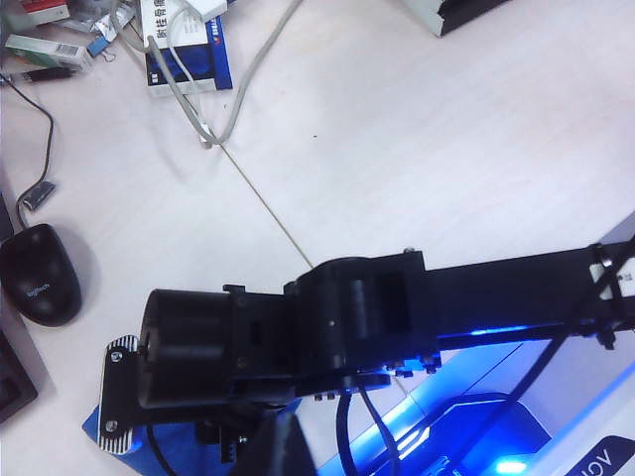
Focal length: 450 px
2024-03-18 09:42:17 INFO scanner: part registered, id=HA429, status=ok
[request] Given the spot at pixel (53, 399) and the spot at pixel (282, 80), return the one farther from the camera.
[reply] The farther one is the spot at pixel (282, 80).
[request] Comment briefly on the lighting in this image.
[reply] Bright, with a strong blue glow at the lower right.
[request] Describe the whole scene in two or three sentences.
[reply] A black robotic arm with cables stretches across a pale tabletop, with bright blue light glowing beneath it at the lower right. A black Logitech mouse sits on the left side. Small boxes, a grey cable and other clutter are gathered near the top left.
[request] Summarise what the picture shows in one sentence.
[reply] The picture shows a black robotic arm over a light-coloured table with a computer mouse, cables and small boxes on it.
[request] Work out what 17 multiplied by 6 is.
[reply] 17 multiplied by 6 is 102.
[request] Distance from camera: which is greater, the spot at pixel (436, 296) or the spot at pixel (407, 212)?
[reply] The spot at pixel (407, 212) lies farther out.
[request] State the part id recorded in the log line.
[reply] The recorded part id is HA429.
